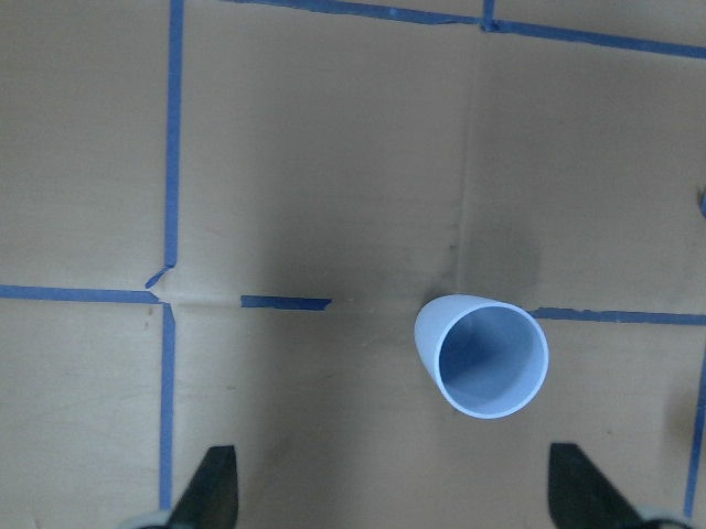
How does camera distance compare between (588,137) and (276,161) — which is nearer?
(276,161)

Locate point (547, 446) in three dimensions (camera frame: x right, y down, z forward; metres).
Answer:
(0.173, 0.167, 0.464)

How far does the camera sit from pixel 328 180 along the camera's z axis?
1.364ft

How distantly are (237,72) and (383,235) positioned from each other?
17.3 cm

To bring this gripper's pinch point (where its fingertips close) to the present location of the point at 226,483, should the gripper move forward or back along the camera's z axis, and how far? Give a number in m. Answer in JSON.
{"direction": "back", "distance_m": 0.027}

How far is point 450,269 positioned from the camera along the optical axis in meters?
0.436

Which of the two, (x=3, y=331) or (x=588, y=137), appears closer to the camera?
(x=3, y=331)

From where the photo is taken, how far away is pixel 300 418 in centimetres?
43.4

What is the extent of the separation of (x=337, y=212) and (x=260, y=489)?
0.246 metres

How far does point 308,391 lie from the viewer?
0.432 meters

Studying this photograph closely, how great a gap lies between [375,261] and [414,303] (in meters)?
0.050

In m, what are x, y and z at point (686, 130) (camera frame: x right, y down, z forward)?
(0.291, -0.118, 0.450)

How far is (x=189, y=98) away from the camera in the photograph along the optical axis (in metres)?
0.396

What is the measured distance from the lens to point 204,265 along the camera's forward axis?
411 mm

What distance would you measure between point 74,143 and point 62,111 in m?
0.025

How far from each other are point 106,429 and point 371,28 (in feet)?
1.275

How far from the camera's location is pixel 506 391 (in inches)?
14.37

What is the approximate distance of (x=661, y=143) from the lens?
17.63 inches

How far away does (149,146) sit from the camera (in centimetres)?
39.6

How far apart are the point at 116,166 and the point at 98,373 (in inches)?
6.50

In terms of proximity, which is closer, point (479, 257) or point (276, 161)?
point (276, 161)

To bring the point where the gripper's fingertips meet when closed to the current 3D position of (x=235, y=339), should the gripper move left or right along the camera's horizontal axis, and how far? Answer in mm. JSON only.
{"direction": "left", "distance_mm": 112}

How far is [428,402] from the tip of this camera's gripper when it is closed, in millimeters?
297

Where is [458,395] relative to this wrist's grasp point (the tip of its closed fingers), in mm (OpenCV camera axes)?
(60, 36, 206)

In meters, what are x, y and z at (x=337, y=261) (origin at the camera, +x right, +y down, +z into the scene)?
(-0.017, -0.002, 0.424)
